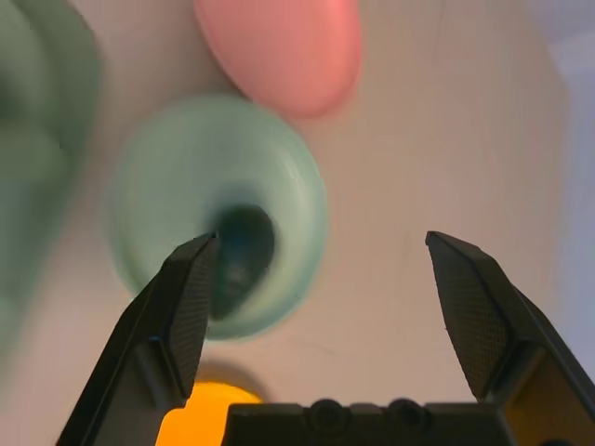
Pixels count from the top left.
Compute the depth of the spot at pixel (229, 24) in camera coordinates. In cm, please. approx. 30.2 cm
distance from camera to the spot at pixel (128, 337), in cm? approx. 7.8 cm
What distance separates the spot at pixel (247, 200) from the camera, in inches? approx. 12.4 in
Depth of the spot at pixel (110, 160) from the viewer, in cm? approx. 25.6 cm
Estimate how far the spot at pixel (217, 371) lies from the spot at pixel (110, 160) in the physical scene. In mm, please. approx. 182 mm
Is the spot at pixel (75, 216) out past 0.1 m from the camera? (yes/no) yes
